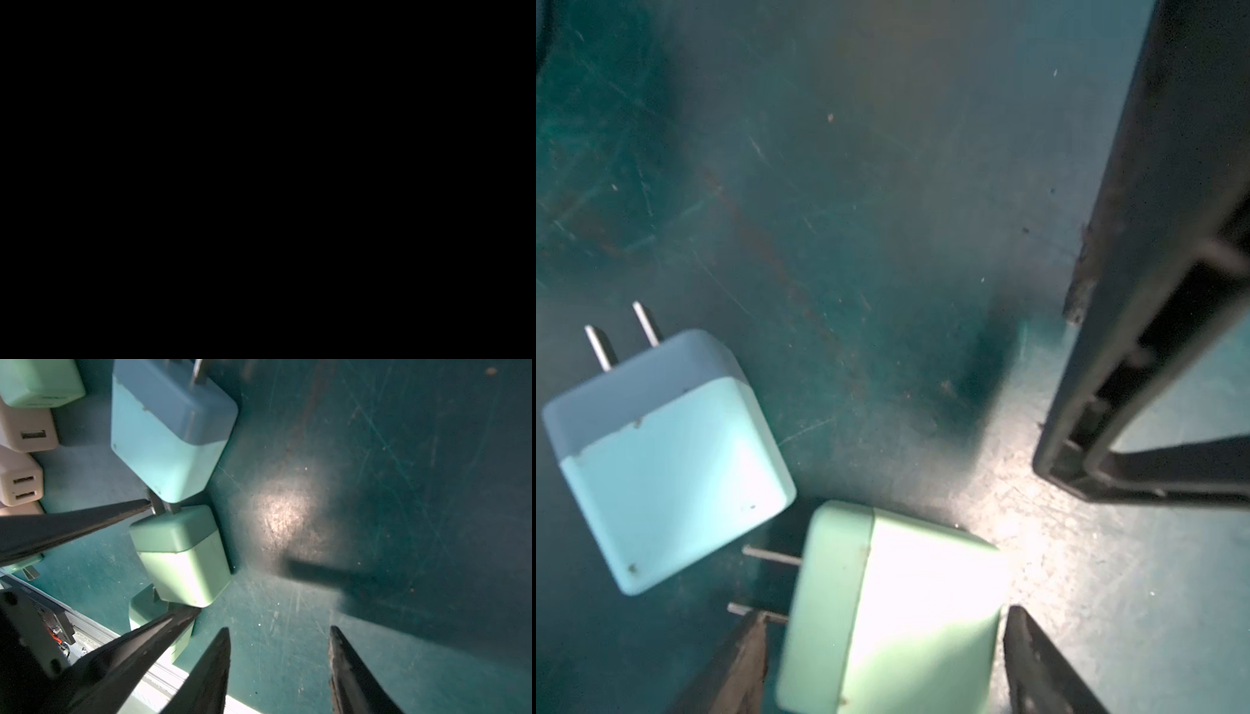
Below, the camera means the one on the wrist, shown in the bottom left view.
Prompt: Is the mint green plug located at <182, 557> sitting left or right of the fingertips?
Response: Left.

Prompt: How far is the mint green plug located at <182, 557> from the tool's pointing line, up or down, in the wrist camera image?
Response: 3.0 cm up.

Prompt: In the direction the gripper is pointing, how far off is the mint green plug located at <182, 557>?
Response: 2.1 cm.

